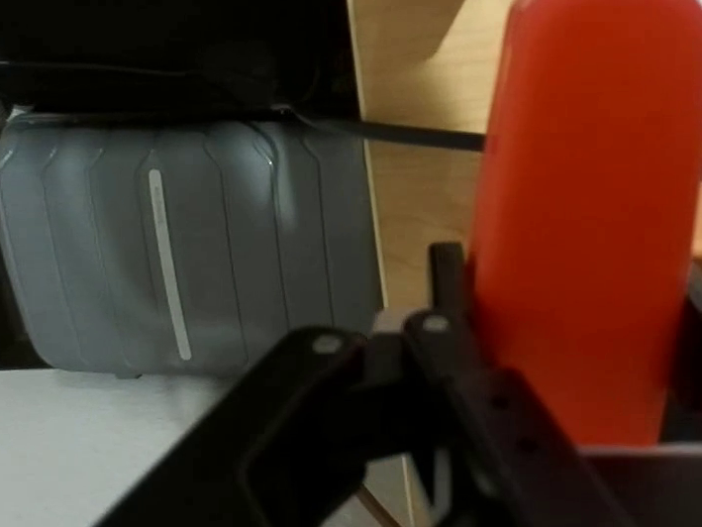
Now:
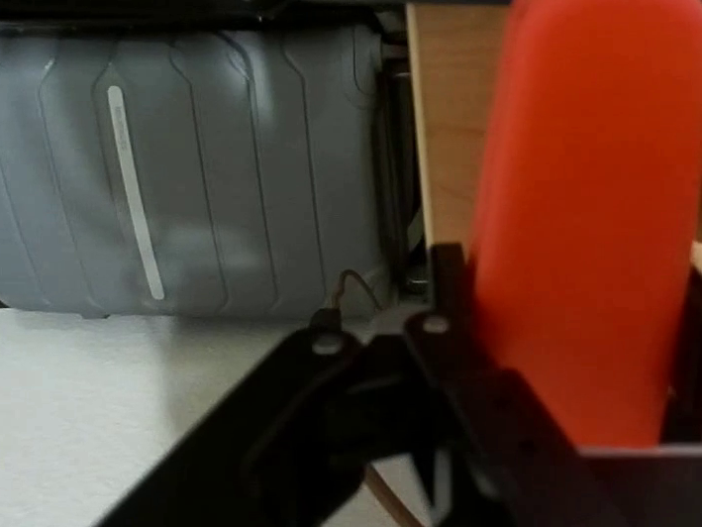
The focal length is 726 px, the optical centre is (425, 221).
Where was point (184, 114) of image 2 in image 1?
[214, 193]
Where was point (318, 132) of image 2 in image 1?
[332, 209]
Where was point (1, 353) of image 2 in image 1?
[42, 409]
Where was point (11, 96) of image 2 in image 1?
[66, 178]
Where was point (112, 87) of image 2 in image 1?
[153, 170]
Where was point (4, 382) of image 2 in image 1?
[44, 436]
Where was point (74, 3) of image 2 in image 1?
[124, 99]
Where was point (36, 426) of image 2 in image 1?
[72, 475]
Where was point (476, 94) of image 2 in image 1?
[410, 194]
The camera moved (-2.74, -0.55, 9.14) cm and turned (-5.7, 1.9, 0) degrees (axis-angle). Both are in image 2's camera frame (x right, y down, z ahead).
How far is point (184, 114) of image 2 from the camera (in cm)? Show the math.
In image 1: (214, 193)
Lens distortion: small
With the camera's turn undone = (214, 193) rotated by (5.7, -1.9, 0) degrees = (186, 119)
Shift in y = 119 − 114 = 5 px, too small to triangulate
Depth by eye ≈ 79.8 cm
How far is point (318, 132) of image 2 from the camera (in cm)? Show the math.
In image 1: (332, 209)
Lens distortion: small
With the camera's turn undone = (332, 209) rotated by (5.7, -1.9, 0) degrees = (307, 136)
Shift in x = 307 − 318 = -11 px
Pixels from centre = 307 − 425 = -118 px
Depth = (focal length × move right − pixels from centre × move ahead) / shift = (726 × (-2.74) − (-118) × 9.14) / (-11) = (-1989.24 − (-1078.52)) / (-11) = -910.72 / (-11) = 82.8 cm
